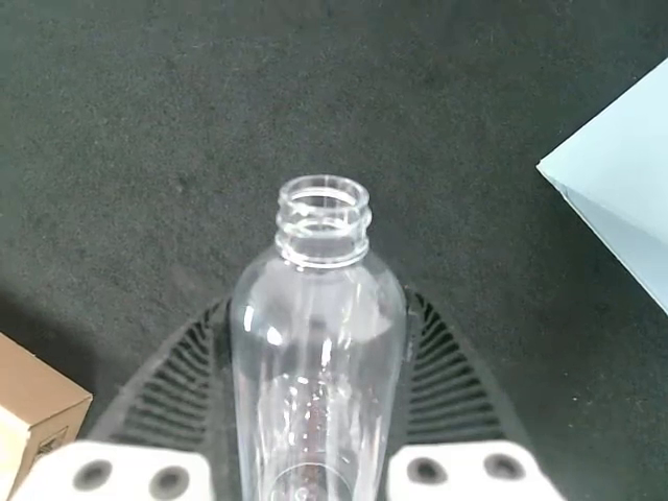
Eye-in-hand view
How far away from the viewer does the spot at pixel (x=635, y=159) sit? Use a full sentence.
From the lens, the spot at pixel (x=635, y=159) is about 22.3 cm away.
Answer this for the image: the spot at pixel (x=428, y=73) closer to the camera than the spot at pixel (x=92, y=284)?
Yep
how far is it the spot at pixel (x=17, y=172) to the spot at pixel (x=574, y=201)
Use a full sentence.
Measured point to point, the spot at pixel (x=17, y=172) and the spot at pixel (x=574, y=201) are 33.8 cm apart.
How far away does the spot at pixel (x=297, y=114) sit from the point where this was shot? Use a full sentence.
The distance between the camera and the spot at pixel (x=297, y=114) comes out to 26.7 cm.
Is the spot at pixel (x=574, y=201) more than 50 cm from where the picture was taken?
Nope
